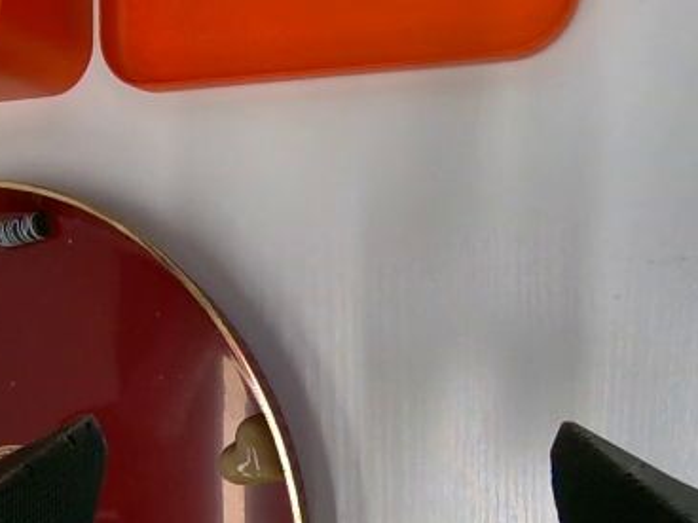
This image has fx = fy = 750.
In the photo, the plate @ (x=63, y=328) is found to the left of the gripper.
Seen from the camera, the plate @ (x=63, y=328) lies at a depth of 32cm.
